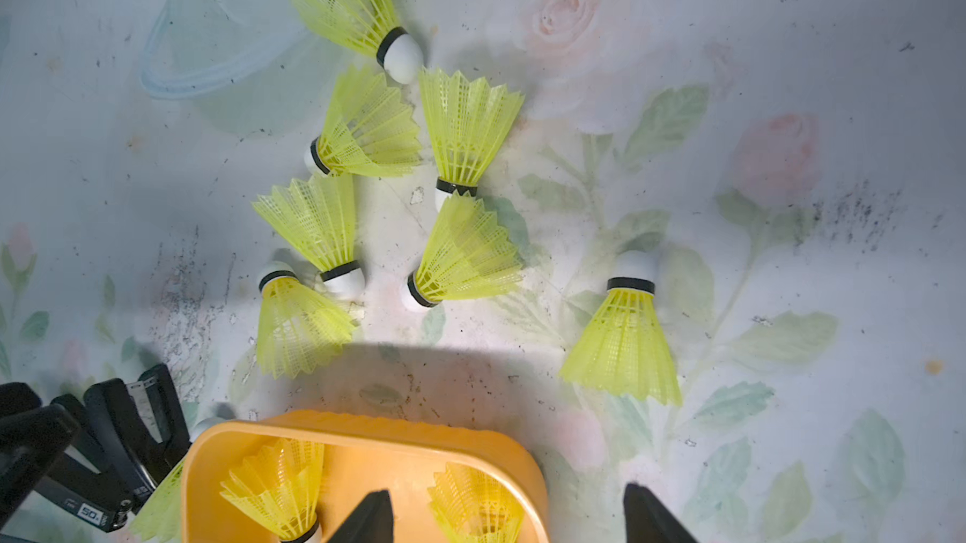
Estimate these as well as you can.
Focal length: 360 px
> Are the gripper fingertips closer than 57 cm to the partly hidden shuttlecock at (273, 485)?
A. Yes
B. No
A. Yes
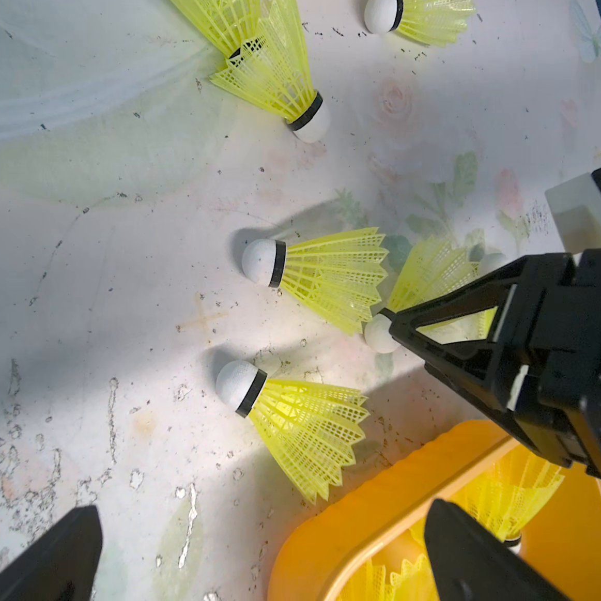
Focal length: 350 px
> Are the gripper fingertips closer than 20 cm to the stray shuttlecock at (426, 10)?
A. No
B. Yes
A. No
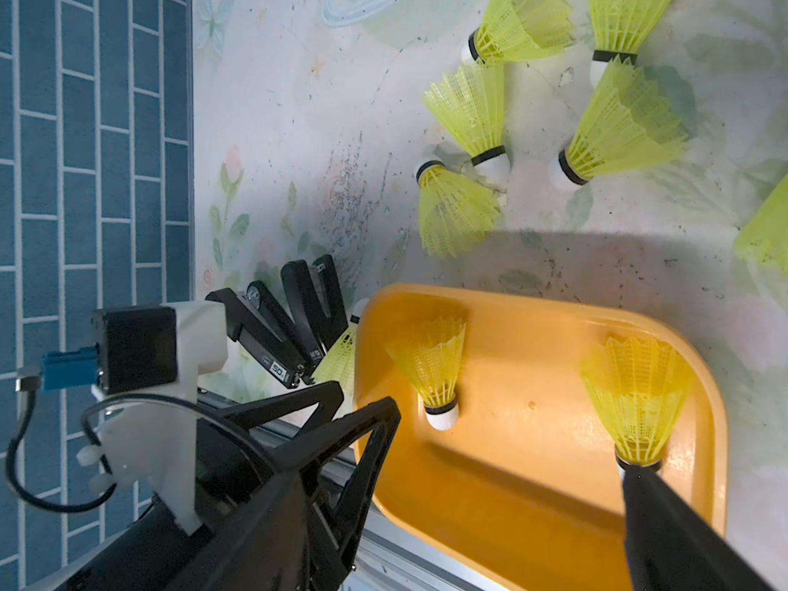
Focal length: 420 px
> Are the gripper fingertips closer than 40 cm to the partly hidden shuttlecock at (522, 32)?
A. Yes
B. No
A. Yes
